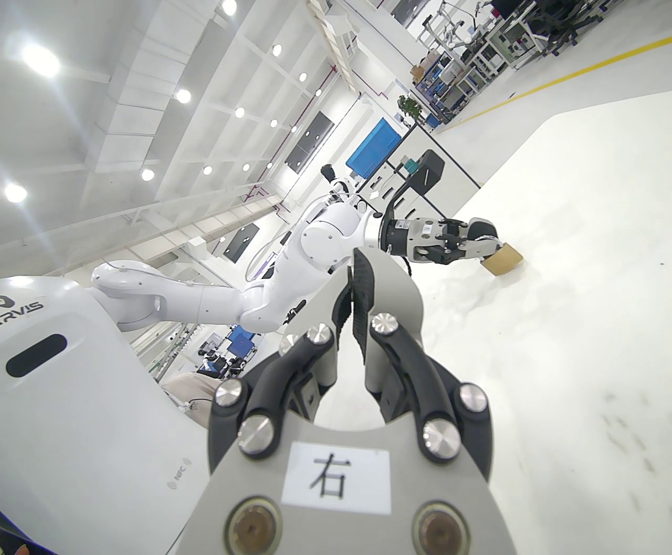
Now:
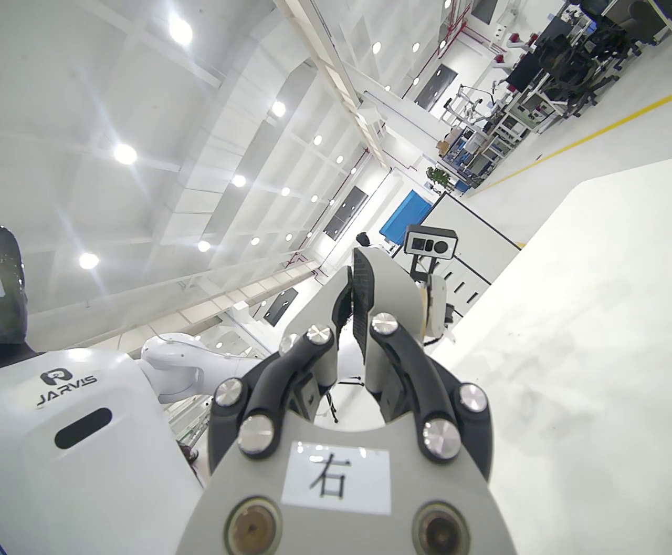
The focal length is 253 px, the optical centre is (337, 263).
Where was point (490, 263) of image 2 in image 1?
[451, 201]
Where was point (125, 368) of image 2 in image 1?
[75, 296]
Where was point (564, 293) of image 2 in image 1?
[522, 217]
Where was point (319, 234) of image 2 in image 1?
[280, 165]
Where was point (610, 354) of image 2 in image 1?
[559, 268]
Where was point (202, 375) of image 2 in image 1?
[164, 303]
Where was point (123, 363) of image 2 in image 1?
[71, 291]
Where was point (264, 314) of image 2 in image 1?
[223, 250]
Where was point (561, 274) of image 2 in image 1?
[521, 200]
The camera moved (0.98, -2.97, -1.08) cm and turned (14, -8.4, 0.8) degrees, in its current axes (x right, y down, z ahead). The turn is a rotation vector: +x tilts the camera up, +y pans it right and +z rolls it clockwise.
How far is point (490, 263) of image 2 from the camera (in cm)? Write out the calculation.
In image 1: (451, 201)
Lens distortion: small
Corrected for the turn = (451, 201) rotated by (-14, 8.4, -0.8) degrees = (494, 260)
Disparity in x = 494 - 490 = 4 px, too small to triangulate
Depth by eye ~ 191.1 cm
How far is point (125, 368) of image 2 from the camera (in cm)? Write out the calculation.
In image 1: (75, 296)
Lens distortion: too large to triangulate
Depth by eye ~ 38.4 cm
